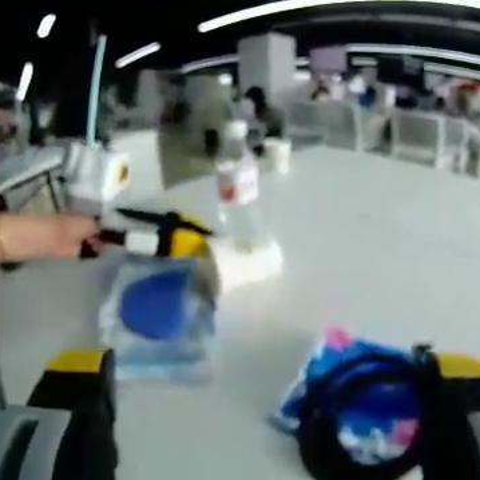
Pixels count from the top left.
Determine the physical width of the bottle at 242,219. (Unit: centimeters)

Roughly 6 centimeters.

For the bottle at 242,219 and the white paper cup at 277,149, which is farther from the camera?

The white paper cup.

